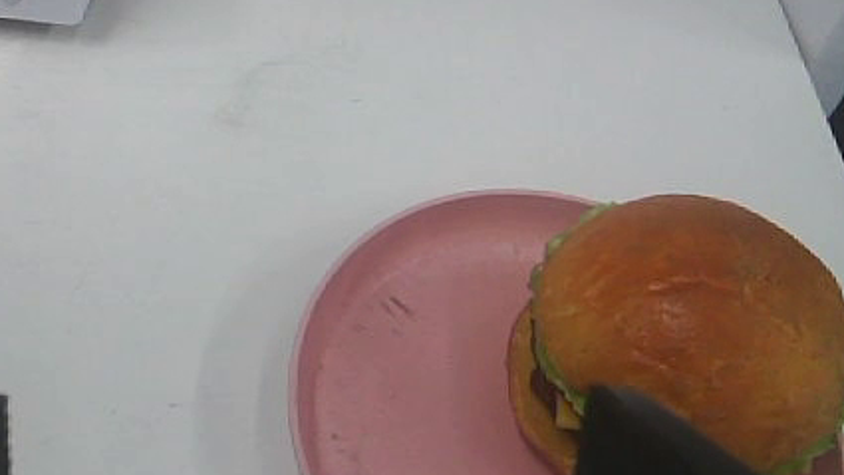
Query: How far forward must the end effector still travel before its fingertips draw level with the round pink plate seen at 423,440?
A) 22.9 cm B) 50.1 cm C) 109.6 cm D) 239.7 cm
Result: A
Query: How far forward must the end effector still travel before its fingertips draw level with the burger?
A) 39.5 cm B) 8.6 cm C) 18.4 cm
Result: C
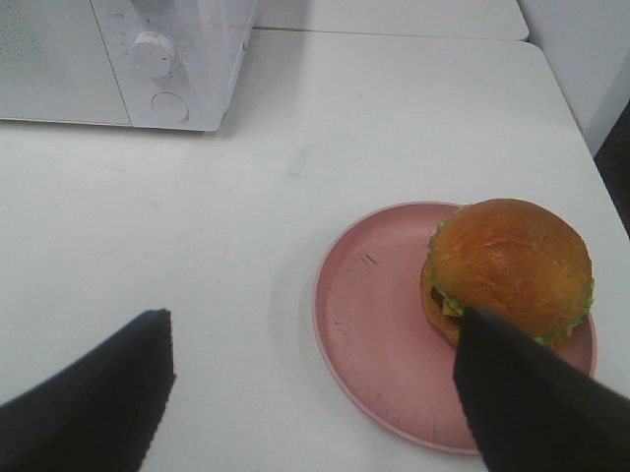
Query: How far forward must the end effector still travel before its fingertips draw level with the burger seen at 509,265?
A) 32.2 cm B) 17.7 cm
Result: B
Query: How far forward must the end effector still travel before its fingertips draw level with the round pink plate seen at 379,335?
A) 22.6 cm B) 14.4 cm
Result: A
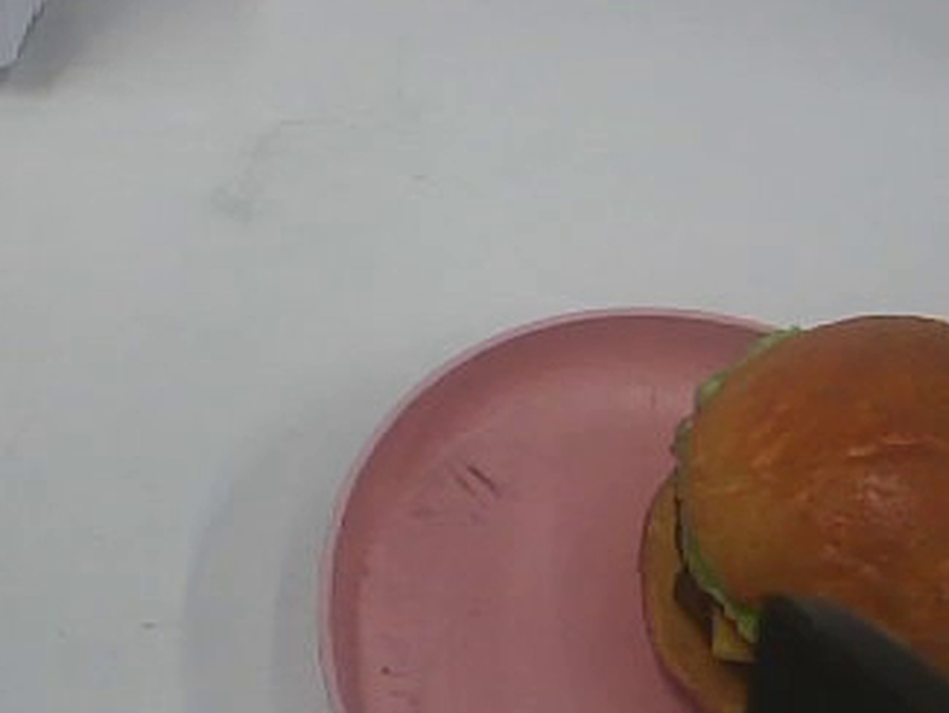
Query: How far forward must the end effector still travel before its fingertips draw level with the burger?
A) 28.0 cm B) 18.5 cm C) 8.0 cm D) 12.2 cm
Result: B
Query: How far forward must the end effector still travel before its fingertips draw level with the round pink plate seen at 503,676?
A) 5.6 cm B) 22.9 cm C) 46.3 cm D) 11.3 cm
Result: B
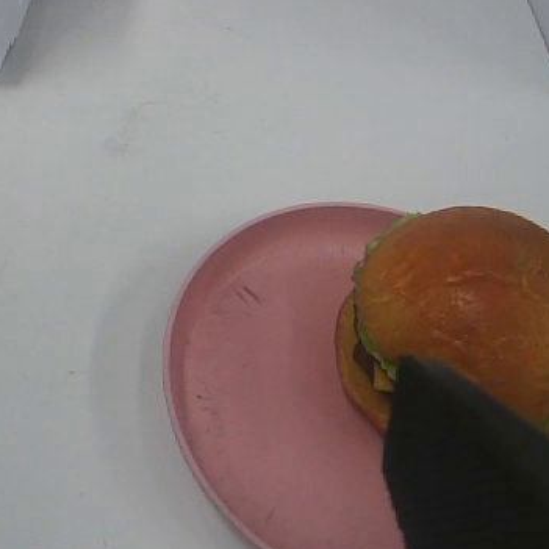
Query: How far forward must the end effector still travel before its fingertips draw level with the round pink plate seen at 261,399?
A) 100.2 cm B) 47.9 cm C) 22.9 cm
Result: C
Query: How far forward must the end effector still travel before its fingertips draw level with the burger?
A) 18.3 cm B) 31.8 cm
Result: A
